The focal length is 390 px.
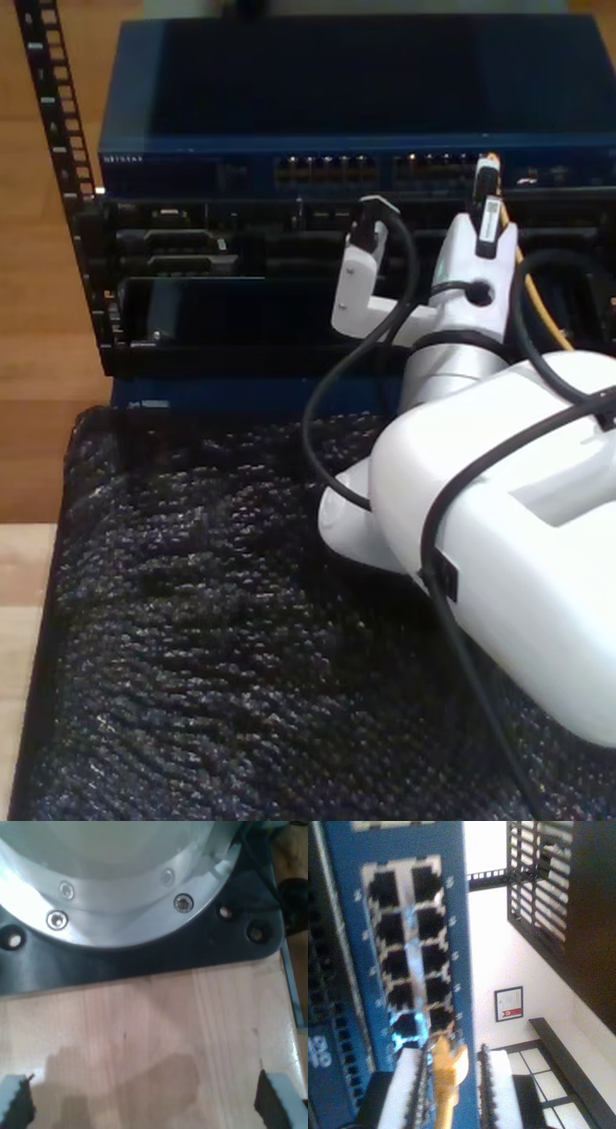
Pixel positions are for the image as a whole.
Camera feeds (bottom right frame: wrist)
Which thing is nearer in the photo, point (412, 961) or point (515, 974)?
point (412, 961)

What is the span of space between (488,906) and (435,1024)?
3247 mm

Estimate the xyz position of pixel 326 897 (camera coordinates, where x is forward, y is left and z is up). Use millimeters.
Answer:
(116, 40, 23)

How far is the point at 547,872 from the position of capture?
16.84 inches

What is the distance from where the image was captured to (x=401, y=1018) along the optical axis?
0.154m

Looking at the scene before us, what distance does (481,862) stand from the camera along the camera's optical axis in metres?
2.743

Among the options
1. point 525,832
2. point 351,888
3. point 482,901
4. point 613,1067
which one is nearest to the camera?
point 351,888

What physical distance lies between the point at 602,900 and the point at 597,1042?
4.149 meters

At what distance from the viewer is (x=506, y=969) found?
4019mm

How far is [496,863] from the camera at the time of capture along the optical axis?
277.7cm

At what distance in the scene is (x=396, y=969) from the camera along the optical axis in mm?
143

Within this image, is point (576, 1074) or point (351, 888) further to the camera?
point (576, 1074)

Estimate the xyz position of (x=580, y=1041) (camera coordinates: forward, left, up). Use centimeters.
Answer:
(437.5, -131.2, -73.7)

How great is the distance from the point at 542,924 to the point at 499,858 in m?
2.422

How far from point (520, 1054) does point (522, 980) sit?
89.7 cm

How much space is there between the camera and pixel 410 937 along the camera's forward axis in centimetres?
13.8

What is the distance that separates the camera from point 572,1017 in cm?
468.3
